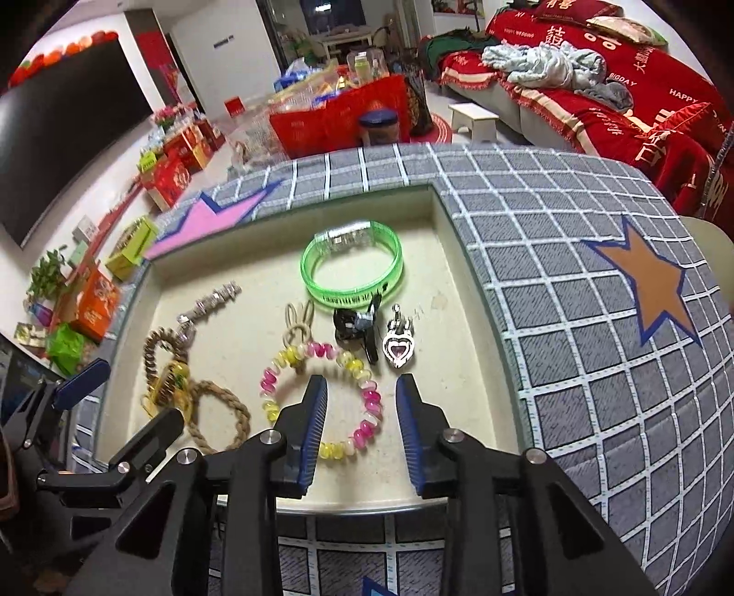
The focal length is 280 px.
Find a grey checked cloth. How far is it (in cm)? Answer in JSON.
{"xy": [551, 275], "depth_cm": 17.7}
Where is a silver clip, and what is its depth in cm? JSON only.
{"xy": [216, 296], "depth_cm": 21.7}
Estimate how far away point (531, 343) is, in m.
0.155
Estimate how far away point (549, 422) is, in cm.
12.7
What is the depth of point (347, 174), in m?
0.299
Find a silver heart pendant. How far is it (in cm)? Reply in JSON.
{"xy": [397, 349], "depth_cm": 16.3}
